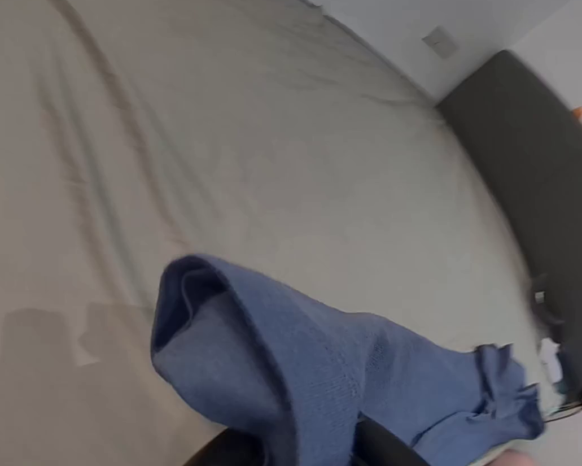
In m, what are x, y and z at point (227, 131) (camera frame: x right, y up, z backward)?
(-0.077, 0.123, -0.373)

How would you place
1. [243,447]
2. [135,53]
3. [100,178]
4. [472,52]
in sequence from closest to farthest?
1. [243,447]
2. [100,178]
3. [135,53]
4. [472,52]

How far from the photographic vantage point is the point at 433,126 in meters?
1.095

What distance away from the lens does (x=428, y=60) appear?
1.316 m

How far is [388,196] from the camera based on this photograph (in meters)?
0.533

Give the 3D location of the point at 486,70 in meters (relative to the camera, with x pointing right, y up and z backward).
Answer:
(0.930, 0.815, -1.254)

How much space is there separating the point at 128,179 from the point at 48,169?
2.90 inches

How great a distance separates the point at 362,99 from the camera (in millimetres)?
740

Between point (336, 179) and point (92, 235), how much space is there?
0.335m

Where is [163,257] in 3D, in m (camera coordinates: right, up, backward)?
(-0.102, -0.019, -0.244)

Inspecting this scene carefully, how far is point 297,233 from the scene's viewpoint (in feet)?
1.152

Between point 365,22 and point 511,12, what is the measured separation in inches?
28.44

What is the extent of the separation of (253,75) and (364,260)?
0.344m

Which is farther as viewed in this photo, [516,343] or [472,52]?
[472,52]

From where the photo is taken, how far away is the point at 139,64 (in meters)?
0.345

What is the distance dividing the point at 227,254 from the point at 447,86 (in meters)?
1.625

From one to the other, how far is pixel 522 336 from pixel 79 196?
879 millimetres

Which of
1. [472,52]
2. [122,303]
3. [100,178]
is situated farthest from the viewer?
[472,52]

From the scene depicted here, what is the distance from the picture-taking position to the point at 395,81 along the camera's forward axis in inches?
44.64

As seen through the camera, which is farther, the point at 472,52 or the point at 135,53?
the point at 472,52

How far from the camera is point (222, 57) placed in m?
0.465

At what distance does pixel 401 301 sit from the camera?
398 mm

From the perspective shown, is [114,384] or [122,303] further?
[122,303]
